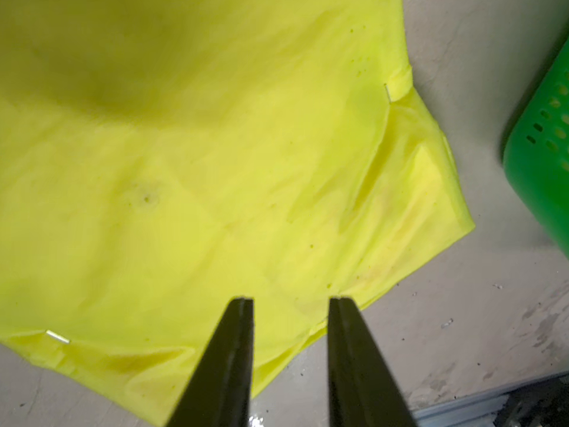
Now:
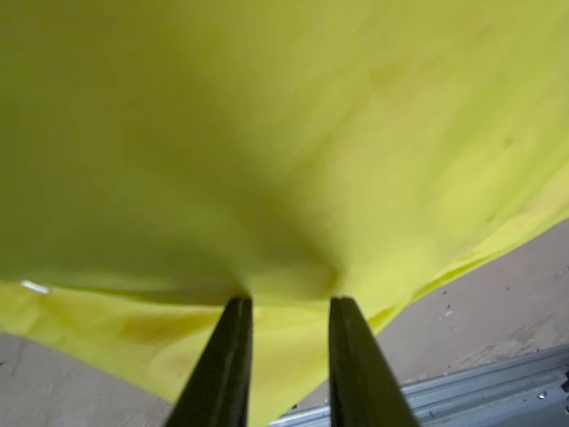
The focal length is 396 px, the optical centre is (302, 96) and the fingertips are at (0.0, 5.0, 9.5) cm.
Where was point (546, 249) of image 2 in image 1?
[422, 304]
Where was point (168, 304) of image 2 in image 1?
[138, 348]
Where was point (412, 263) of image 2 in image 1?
[284, 315]
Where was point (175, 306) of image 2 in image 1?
[143, 349]
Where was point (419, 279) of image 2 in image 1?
[298, 326]
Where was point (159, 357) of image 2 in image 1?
[130, 382]
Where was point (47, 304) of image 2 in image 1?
[68, 349]
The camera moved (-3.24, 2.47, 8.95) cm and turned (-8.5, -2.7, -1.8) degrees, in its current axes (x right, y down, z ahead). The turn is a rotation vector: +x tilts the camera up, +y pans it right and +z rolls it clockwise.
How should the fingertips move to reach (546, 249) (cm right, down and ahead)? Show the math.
Same point in image 1: (422, 304)
Lens distortion: small
Without the rotation = (422, 304) rotated by (8.5, 2.7, 1.8) degrees = (429, 240)
Disparity in x = 429 - 546 = -117 px
Pixels from centre = 429 - 302 = 127 px
Depth = (focal length × move right - pixels from centre × move ahead) / disparity = (396 × (-3.24) - 127 × 8.95) / (-117) = (-1283.04 - 1136.65) / (-117) = -2419.69 / (-117) = 20.7 cm
Right of the camera ≈ 12.8 cm
Down from the camera ≈ 7.5 cm
Offset = (right, down, depth) - fingertips = (12.8, 7.5, 20.7) - (0.0, 5.0, 9.5) = (12.8, 2.5, 11.2) cm
If I closed now, would that point be between the fingertips? no
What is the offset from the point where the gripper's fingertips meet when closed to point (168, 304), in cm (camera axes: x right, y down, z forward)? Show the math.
Same point in image 1: (138, 348)
Lens distortion: small, but non-square pixels can throw off triangulation
Depth by eye ≈ 10.5 cm
Right of the camera ≈ -3.5 cm
Down from the camera ≈ 5.2 cm
Offset = (right, down, depth) - fingertips = (-3.5, 5.2, 10.5) - (0.0, 5.0, 9.5) = (-3.5, 0.2, 1.0) cm
If I closed now, would that point be between the fingertips? maybe
